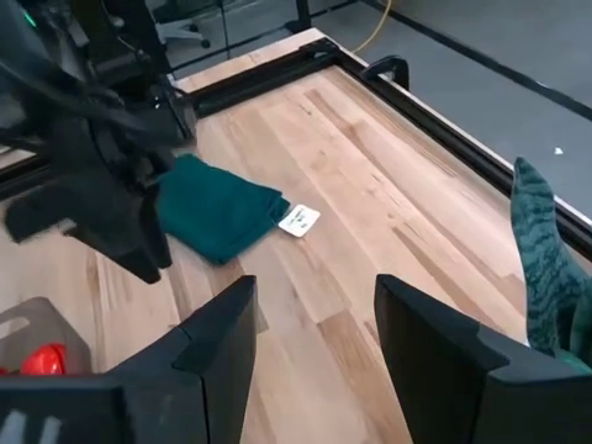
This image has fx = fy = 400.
**Question:** distance camera the surface at (x=475, y=77)
(in inches) Format: JSON
**Answer:** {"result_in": 85.8}

**Question:** Is the surface at (x=57, y=382) nearer to the camera than the surface at (x=292, y=48), or the other way round? Format: JSON
**Answer:** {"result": "surface at (x=57, y=382)"}

**Question:** Tell me how far into the scene the surface at (x=178, y=58) sits, measured from the camera. (in inches) Format: JSON
**Answer:** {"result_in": 116.5}

**Question:** Give me the range from the camera to the surface at (x=110, y=358). (in inches) Format: JSON
**Answer:** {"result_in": 17.0}

